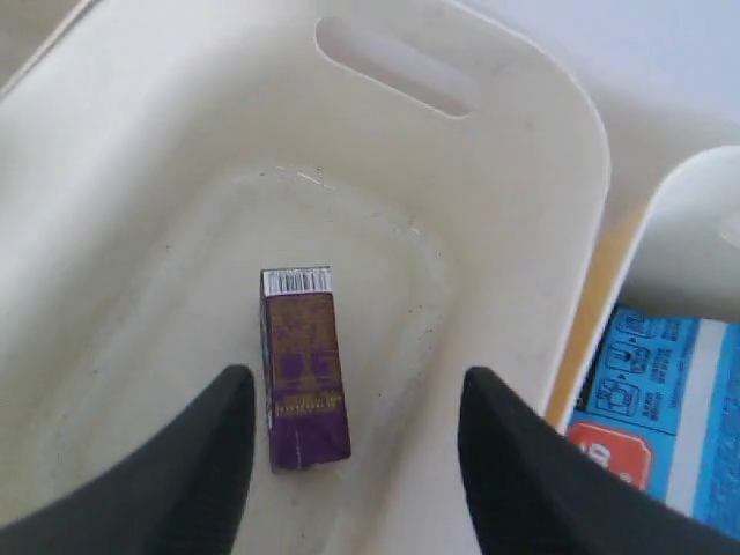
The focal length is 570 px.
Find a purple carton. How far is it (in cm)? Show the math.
Position in the image: (303, 364)
Endpoints: (296, 268), (311, 467)
Apparent size = √((311 − 296)² + (467 − 268)²) = 200 px
Actual size ≈ 8.3 cm
Depth = focal length × actual size / apparent size = 570 × 8.3 / 200 = 23.7 cm
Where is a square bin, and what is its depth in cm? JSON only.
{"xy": [554, 174], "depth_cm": 20.4}
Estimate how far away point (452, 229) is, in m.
0.30
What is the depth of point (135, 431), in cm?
26.6
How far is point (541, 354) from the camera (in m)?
0.16
